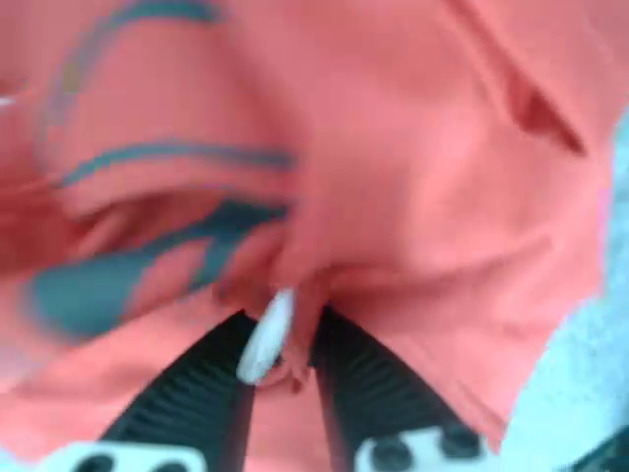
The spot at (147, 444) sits 8.0 cm from the camera.
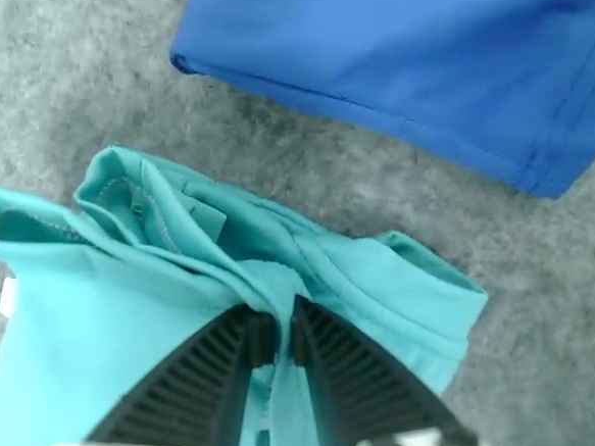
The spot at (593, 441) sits 18.8 cm from the camera.
